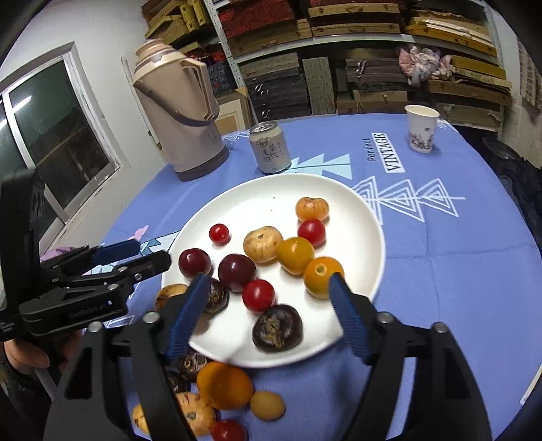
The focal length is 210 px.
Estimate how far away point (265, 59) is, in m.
1.021
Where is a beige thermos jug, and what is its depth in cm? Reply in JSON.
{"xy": [172, 83], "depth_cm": 34.4}
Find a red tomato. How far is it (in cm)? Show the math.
Pixel: (313, 230)
Opposite edges: (301, 223), (325, 238)
Size in the image = sqrt((325 - 301)**2 + (238 - 223)**2) = 28 px
True size ~ 3.1 cm
Distance = focal length * true size / size in the image = 210 * 3.1 / 28 = 23.2 cm
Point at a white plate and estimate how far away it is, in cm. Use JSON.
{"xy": [254, 204], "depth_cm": 31.3}
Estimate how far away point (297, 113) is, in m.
1.250
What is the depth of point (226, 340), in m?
0.176
